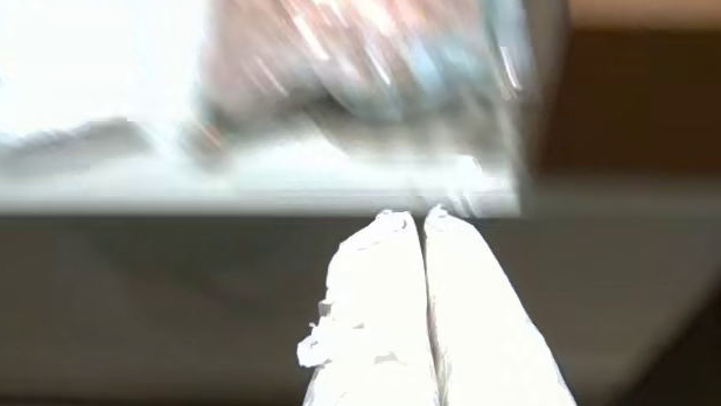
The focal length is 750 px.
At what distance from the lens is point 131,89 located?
1.620 feet

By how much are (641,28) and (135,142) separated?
0.313 m

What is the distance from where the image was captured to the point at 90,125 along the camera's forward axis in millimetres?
474

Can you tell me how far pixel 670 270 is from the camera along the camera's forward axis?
52.4 centimetres

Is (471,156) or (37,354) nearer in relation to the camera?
(471,156)

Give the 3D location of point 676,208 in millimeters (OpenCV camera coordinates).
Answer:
(186, 4, 449)

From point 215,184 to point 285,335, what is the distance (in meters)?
0.247

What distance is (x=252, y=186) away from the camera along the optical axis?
47.2 cm

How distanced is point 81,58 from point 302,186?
163 millimetres

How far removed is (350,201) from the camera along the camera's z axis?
46.3 cm

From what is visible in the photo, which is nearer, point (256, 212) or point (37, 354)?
point (256, 212)

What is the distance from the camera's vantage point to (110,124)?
1.569 feet

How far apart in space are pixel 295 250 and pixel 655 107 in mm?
245

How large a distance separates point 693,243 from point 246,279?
12.31 inches

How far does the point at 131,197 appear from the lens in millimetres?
474

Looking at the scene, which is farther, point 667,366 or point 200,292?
point 667,366

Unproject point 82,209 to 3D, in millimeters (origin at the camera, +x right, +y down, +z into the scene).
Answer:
(-177, 5, 475)

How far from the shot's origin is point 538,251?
1.641ft

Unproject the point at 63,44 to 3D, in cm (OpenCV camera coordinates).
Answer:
(-19.1, -10.0, 49.1)

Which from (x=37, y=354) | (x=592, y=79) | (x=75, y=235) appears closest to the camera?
(x=592, y=79)

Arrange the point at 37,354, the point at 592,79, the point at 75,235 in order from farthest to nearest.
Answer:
the point at 37,354, the point at 75,235, the point at 592,79

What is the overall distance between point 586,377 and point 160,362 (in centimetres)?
44.5

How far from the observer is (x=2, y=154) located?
19.10 inches
